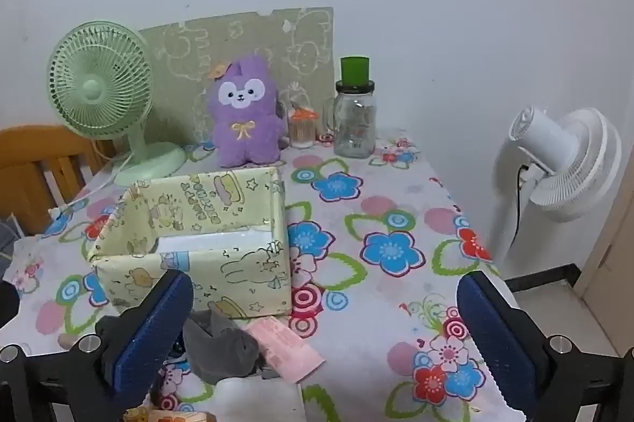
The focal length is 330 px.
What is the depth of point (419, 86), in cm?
71.1
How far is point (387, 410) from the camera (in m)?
0.23
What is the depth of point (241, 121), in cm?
59.4
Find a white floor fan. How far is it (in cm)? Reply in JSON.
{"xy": [563, 162], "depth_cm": 59.7}
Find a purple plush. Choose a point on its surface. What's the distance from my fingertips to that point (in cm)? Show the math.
Where the fingertips would meet: pixel (326, 271), depth ≈ 12.9 cm
Purple plush: pixel (247, 114), depth ≈ 59.5 cm
Ahead = object depth - fingertip depth = 59.5 - 12.9 = 46.6 cm
Right of the fingertips ≈ -14.4 cm
Down from the fingertips ≈ -16.0 cm
Distance = √(ahead² + right² + down²) = √(46.6² + (-14.4)² + (-16.0)²) = 51.3 cm
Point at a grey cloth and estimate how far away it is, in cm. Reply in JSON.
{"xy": [222, 349], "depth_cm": 23.2}
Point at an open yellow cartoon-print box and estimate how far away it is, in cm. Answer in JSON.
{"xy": [198, 253], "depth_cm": 26.4}
